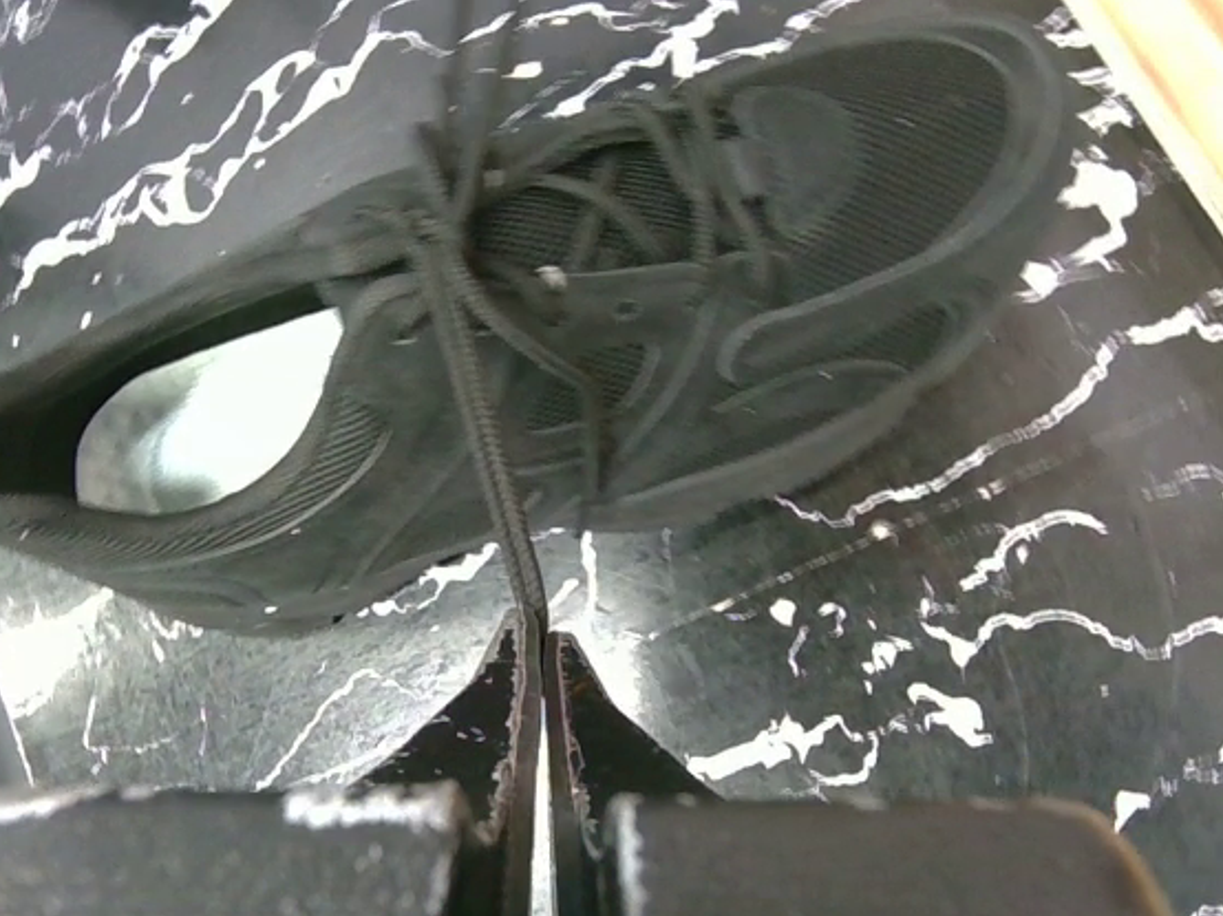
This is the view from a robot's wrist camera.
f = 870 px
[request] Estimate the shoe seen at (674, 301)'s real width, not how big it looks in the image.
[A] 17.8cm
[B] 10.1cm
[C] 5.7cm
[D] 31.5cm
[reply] B
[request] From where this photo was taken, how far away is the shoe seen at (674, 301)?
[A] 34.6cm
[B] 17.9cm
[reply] B
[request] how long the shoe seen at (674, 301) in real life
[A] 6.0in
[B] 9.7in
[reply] B
